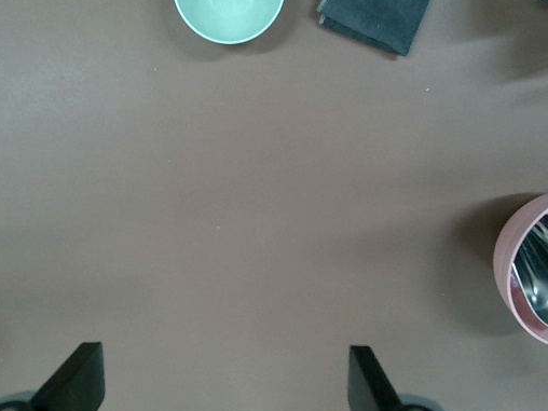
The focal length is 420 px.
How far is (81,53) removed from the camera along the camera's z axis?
494 mm

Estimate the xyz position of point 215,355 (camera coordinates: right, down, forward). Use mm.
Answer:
(-85, 215, 594)

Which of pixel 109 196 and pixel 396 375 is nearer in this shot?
pixel 109 196

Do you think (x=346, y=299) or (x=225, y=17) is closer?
(x=225, y=17)

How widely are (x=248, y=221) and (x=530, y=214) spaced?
342mm

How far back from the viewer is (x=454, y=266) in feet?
1.885

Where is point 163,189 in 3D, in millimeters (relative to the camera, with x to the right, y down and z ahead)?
(-144, -21, 536)

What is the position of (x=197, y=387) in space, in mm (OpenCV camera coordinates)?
(-112, 267, 606)

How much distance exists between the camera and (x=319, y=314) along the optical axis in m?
0.585

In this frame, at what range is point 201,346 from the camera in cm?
59.0

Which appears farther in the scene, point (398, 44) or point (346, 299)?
point (346, 299)

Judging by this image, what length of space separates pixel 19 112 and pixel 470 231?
60.2 centimetres

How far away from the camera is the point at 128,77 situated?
502 millimetres

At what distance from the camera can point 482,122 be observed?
531 millimetres

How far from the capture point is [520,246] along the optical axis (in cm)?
52.4

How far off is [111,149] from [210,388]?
36.8cm

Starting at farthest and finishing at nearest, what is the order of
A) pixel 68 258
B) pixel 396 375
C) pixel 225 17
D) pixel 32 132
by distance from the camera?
pixel 396 375, pixel 68 258, pixel 32 132, pixel 225 17

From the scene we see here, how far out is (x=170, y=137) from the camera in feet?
1.710

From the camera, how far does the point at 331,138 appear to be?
0.529m

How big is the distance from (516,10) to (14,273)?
72.4cm

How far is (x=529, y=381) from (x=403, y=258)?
0.275 meters

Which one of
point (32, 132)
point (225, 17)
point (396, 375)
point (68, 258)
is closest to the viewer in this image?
point (225, 17)

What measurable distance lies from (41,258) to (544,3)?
709 millimetres
